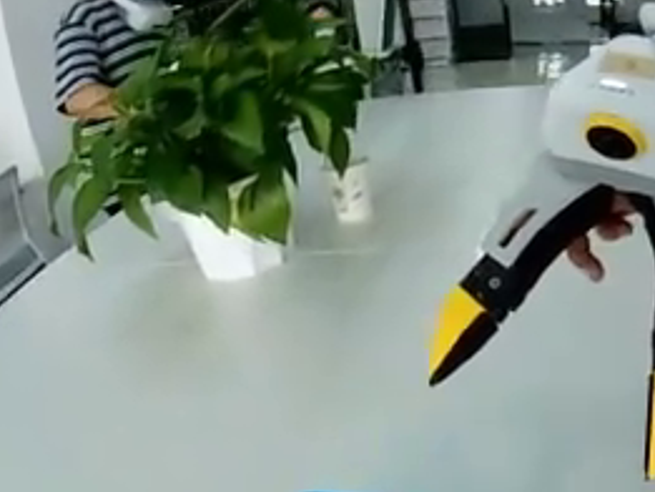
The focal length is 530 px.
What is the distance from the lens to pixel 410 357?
44.7 centimetres

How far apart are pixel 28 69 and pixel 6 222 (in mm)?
1009

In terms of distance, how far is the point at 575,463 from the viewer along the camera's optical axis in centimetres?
29.7

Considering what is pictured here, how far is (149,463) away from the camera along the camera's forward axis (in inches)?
15.89

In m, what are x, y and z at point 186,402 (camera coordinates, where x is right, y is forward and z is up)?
(-0.135, 0.468, -0.139)

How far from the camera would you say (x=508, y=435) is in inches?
13.27

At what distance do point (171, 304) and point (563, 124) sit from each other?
1.839 ft

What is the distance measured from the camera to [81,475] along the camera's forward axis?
40.9 cm

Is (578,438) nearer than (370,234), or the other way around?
(578,438)

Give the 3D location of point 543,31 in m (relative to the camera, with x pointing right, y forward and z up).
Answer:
(2.301, 5.397, 2.574)

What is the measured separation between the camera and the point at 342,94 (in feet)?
1.872

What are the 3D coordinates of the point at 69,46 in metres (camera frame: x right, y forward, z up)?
(-0.712, 1.241, 0.558)

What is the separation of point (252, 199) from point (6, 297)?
207.4cm

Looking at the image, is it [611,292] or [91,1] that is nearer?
[611,292]

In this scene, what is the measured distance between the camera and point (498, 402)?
0.370 meters

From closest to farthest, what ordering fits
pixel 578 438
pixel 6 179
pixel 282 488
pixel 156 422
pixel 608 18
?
pixel 578 438
pixel 282 488
pixel 156 422
pixel 6 179
pixel 608 18

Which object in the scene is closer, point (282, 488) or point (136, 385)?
point (282, 488)

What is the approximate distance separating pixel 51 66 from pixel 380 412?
3133 millimetres

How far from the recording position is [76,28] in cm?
125.7

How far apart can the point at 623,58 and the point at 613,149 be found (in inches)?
1.56

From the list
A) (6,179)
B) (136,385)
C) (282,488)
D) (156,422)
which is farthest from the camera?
(6,179)

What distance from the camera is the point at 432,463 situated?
13.09 inches

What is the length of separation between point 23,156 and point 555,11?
5.349 m
